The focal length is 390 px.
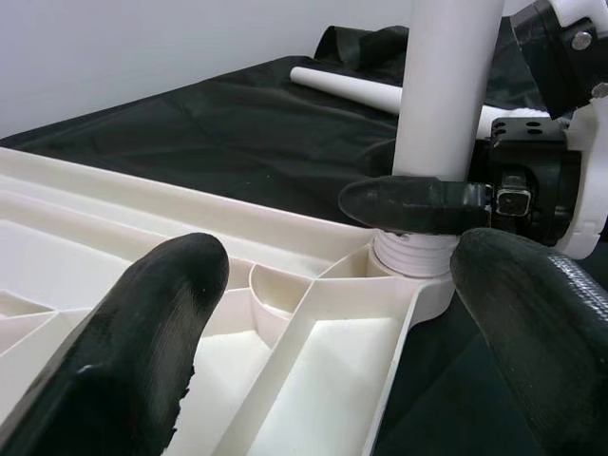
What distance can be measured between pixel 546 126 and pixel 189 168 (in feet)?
0.940

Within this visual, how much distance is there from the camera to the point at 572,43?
0.142 metres

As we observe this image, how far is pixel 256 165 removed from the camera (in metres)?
0.365

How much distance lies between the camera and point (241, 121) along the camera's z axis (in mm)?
463

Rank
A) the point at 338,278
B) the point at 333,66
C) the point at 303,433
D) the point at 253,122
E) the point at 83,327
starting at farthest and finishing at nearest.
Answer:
the point at 333,66 → the point at 253,122 → the point at 338,278 → the point at 303,433 → the point at 83,327

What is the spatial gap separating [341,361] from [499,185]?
0.108 metres

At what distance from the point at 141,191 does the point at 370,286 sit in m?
0.170

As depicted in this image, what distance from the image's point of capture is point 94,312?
0.064 meters

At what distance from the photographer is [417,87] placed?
0.175 m

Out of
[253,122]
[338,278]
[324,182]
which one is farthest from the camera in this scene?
[253,122]

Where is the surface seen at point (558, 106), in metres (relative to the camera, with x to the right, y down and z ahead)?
(0.104, -0.052, 0.159)

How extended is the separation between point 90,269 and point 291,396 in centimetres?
15.2

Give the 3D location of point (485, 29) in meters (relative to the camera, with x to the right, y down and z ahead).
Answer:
(0.076, -0.087, 0.162)

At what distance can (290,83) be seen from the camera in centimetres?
60.4

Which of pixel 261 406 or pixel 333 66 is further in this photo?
pixel 333 66

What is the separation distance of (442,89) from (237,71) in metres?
0.508

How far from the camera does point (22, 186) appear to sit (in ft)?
0.974

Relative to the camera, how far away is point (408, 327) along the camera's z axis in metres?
0.179

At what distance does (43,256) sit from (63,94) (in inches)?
11.14

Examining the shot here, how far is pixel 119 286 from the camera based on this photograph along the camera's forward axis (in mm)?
70

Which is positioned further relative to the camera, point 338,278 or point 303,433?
point 338,278

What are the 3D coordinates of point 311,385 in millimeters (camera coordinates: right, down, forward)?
(1, 67, 165)

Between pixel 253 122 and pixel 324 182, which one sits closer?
pixel 324 182
